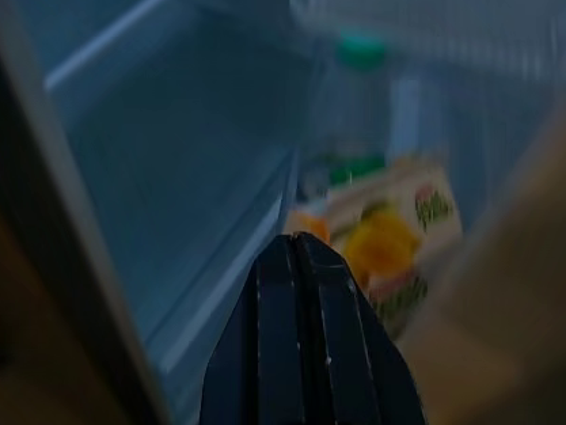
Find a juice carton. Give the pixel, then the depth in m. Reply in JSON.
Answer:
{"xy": [387, 238], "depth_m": 0.241}

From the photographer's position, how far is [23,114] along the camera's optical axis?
16.3cm

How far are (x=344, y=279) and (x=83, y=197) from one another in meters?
0.17

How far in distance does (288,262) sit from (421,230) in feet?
0.55

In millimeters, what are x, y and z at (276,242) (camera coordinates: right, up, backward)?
(-2, -6, -99)

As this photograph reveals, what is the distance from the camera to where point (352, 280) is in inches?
3.44

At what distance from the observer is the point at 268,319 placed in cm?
7.9

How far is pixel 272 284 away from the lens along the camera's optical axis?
0.283 feet

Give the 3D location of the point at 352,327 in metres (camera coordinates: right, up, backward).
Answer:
(0.010, -0.016, -0.078)

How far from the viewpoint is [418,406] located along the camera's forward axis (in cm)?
7.2

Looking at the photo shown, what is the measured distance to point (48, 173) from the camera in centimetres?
19.0

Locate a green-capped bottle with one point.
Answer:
(350, 122)

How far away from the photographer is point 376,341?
7.9 centimetres

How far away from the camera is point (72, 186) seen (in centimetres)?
21.3
